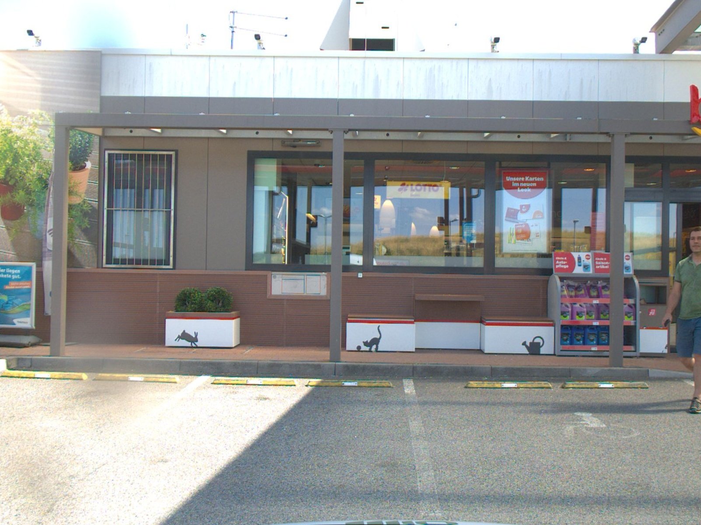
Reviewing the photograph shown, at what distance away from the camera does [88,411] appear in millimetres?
6936

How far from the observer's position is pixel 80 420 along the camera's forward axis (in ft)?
21.4

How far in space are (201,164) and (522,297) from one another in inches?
209

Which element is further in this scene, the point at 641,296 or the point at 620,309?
the point at 641,296

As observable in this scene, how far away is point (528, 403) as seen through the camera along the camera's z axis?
7.45 meters

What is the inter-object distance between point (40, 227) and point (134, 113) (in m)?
2.22

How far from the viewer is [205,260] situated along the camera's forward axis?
35.8 ft

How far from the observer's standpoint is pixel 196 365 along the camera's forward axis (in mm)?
9135

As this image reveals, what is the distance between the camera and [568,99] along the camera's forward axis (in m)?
10.8

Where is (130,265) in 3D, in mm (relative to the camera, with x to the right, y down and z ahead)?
(-3381, 41, 10933)

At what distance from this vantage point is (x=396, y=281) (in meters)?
10.8

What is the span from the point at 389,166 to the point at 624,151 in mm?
4840

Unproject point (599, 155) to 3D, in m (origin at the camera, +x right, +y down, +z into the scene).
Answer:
(3.79, -1.56, 10.72)

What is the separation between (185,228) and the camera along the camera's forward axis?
10.9 m

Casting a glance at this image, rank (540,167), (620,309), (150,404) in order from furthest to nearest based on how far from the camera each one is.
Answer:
(540,167)
(620,309)
(150,404)

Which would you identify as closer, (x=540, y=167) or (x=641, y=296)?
(x=641, y=296)

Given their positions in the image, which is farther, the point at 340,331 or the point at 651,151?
the point at 651,151

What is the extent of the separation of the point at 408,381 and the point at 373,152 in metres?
3.74

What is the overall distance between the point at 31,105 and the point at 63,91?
53 centimetres

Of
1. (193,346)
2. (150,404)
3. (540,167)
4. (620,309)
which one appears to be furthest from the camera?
(540,167)

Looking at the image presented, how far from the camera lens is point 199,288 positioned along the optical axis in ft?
35.6

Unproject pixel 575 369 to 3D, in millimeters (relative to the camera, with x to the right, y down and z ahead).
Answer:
(2866, 1308, 8979)

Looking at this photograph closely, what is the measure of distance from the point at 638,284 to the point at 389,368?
13.5 feet
